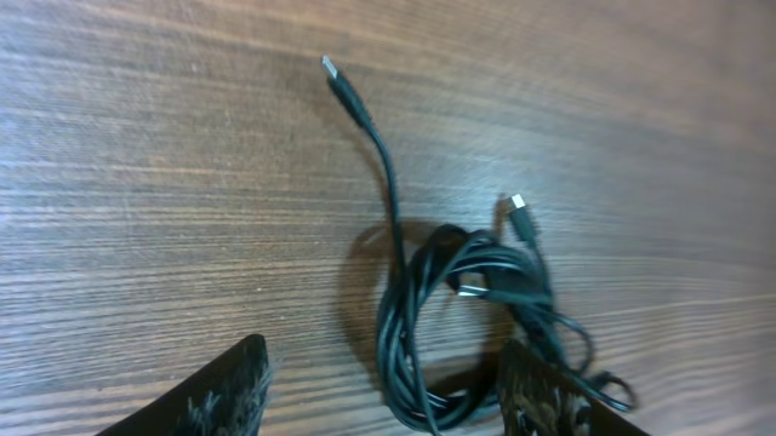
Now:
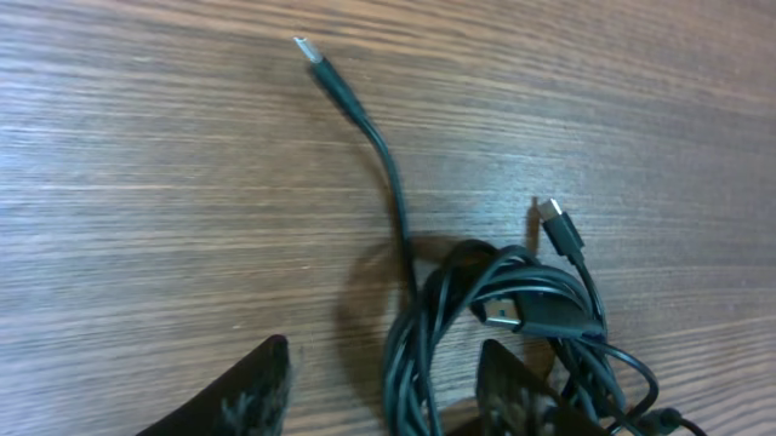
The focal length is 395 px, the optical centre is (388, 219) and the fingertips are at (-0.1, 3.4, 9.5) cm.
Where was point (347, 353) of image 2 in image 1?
[346, 316]
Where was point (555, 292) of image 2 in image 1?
[515, 268]
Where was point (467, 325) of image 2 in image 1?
[443, 297]
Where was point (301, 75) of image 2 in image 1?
[320, 86]
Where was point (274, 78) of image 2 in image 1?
[298, 87]
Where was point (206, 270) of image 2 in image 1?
[237, 241]
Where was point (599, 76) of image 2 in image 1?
[556, 96]
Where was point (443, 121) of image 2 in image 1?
[429, 128]
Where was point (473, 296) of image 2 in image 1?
[450, 268]
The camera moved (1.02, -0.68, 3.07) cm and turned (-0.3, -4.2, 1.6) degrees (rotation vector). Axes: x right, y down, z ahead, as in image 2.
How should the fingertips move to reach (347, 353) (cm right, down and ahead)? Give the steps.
Same point in image 1: (346, 316)
Lens distortion: small
With the camera's turn undone = (346, 316) rotated by (0.3, 4.2, -1.6) degrees = (378, 314)
Shift in y = 314 − 353 = -39 px
Pixels from centre = 314 − 219 = 95 px
Depth = (focal length × move down − pixels from centre × move ahead) / shift = (395 × (-0.68) − 95 × 3.07) / (-39) = (-268.6 − 291.65) / (-39) = -560.25 / (-39) = 14.4 cm
Right of the camera = (x − centre x) × depth / focal length = (347 − 388) × 14.4 / 395 = -1.5 cm
Down from the camera = (y − centre y) × depth / focal length = (353 − 219) × 14.4 / 395 = 4.9 cm
From the fingertips = (right, down, depth) − fingertips = (-1.5, 4.9, 14.4) − (-0.1, 3.4, 9.5) = (-1.4, 1.5, 4.9) cm
Between the fingers? no
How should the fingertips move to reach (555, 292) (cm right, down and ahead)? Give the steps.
Same point in image 1: (515, 268)
Lens distortion: small
With the camera's turn undone = (515, 268) rotated by (0.3, 4.2, -1.6) degrees = (549, 263)
Shift in y = 263 − 292 = -29 px
Pixels from centre = 263 − 219 = 44 px
Depth = (focal length × move down − pixels from centre × move ahead) / shift = (395 × (-0.68) − 44 × 3.07) / (-29) = (-268.6 − 135.08) / (-29) = -403.68 / (-29) = 13.9 cm
Right of the camera = (x − centre x) × depth / focal length = (555 − 388) × 13.9 / 395 = 5.9 cm
Down from the camera = (y − centre y) × depth / focal length = (292 − 219) × 13.9 / 395 = 2.6 cm
From the fingertips = (right, down, depth) − fingertips = (5.9, 2.6, 13.9) − (-0.1, 3.4, 9.5) = (6.0, -0.8, 4.4) cm
Between the fingers? no
